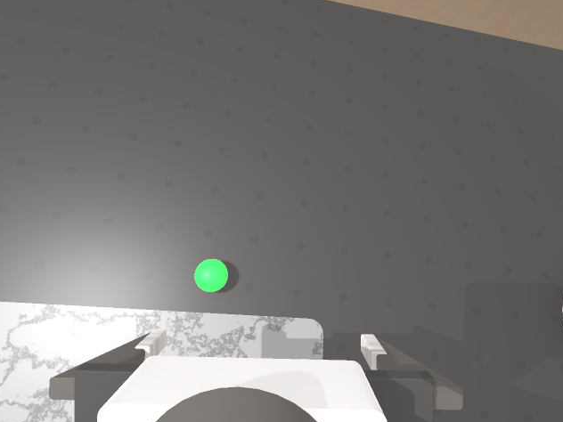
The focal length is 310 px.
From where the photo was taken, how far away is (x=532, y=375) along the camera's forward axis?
29.3cm

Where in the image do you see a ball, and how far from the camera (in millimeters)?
[211,275], 252 millimeters

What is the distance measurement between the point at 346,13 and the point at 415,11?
5.380 feet

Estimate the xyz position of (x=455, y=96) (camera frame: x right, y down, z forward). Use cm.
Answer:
(21.8, -14.3, 38.6)

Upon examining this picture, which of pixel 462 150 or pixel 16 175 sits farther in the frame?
pixel 462 150

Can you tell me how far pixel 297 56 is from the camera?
37.0 cm

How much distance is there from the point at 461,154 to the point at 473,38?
0.189m

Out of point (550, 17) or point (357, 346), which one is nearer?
point (357, 346)

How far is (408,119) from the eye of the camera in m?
0.365

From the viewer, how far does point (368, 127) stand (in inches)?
13.90

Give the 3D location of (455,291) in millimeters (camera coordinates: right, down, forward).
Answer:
(174, 81, 308)

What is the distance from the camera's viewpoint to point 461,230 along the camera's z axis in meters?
0.330

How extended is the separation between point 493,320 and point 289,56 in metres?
0.360

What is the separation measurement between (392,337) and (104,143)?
33.2 cm

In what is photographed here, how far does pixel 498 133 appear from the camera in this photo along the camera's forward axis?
37.8cm

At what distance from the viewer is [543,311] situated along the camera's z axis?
315mm

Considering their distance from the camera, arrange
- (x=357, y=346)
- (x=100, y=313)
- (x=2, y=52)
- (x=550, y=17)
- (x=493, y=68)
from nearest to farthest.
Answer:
(x=100, y=313) < (x=357, y=346) < (x=2, y=52) < (x=493, y=68) < (x=550, y=17)

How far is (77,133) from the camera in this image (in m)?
0.301
